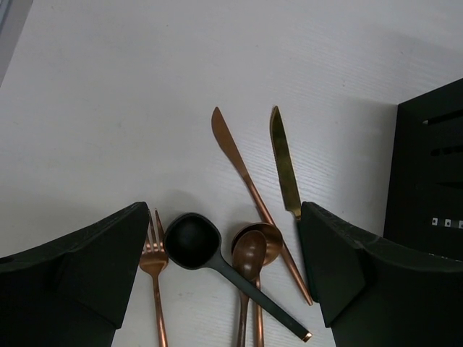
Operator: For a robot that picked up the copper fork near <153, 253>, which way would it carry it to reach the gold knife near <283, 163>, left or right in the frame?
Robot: Right
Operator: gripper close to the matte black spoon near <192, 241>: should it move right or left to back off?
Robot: Right
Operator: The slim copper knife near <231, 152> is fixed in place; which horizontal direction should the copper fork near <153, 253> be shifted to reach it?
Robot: Right
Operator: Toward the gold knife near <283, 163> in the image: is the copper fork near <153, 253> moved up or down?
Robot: Up
